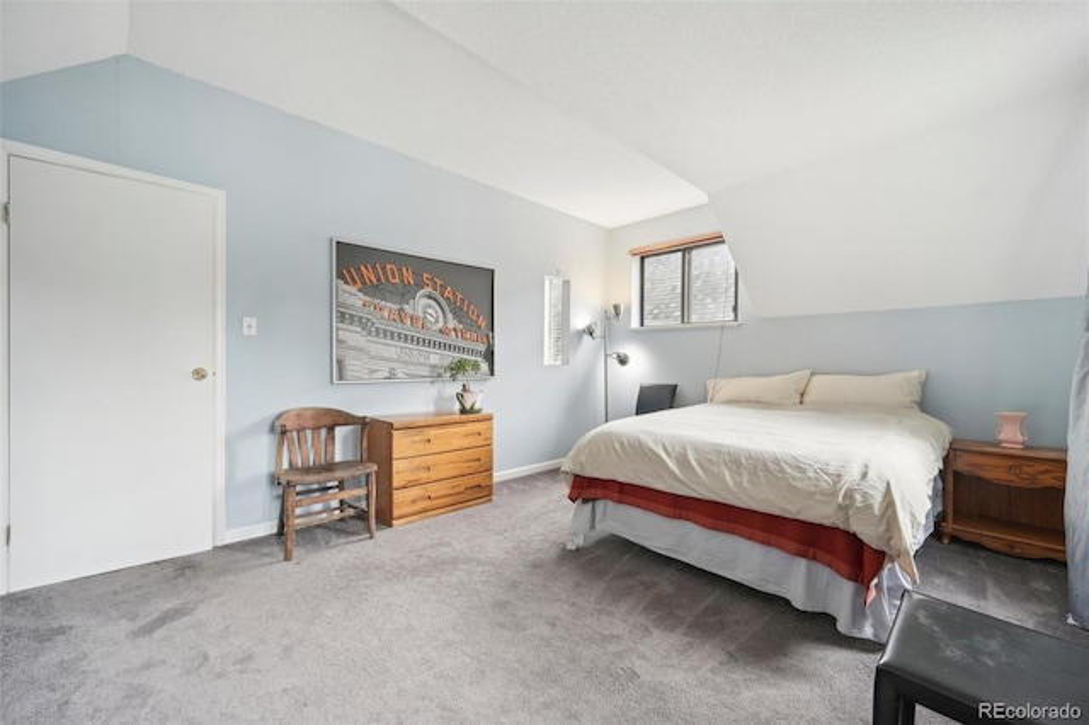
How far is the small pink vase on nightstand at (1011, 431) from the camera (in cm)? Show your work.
Edge pixels: (1011, 411), (1011, 447)
Actual span ≈ 21.4 cm
Span in the image = 447 − 411 = 36 px
Focal length ≈ 460 px
Distance from the camera = focal length × actual span ÷ span in the image = 460 × 21.4 ÷ 36 = 273.4 cm
